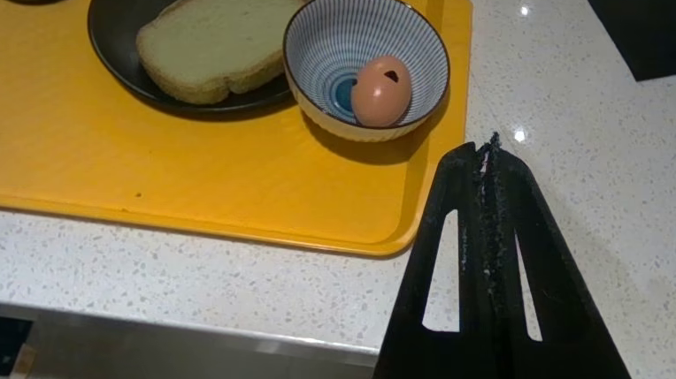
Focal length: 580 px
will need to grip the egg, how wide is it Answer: 4.1 cm
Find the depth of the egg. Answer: 39.3 cm
